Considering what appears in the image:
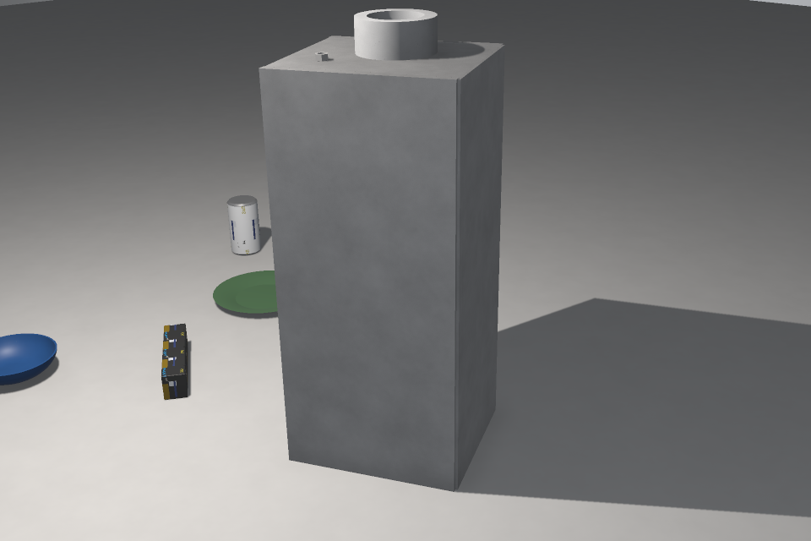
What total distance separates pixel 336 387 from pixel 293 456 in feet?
0.49

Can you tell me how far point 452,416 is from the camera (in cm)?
129.2

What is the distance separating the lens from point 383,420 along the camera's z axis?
4.372ft

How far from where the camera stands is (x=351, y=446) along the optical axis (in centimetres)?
136.9

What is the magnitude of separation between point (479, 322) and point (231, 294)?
739mm

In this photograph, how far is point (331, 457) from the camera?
138.9cm

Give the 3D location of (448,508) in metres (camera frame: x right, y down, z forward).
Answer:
(0.058, 0.325, 1.307)

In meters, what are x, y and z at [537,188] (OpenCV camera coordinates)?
(0.349, -0.215, 2.526)

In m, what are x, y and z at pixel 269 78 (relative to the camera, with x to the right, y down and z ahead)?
(-0.168, -0.238, 1.185)

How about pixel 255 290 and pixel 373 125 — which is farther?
pixel 255 290

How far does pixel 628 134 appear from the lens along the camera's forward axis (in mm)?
2986

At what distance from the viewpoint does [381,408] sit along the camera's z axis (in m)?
1.33

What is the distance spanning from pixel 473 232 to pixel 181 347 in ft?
2.11

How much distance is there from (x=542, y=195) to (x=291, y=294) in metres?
1.30

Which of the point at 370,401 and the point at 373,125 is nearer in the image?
the point at 373,125

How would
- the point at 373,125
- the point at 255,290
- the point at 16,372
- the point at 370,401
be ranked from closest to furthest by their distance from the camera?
the point at 373,125 → the point at 370,401 → the point at 16,372 → the point at 255,290

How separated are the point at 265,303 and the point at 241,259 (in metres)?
0.25

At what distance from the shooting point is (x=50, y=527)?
4.209 feet

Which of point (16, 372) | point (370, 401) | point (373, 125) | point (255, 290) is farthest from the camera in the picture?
point (255, 290)

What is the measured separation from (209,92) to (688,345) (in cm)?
239.4

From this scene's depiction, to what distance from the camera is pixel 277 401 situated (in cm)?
156.8

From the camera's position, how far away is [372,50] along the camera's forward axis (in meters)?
1.22
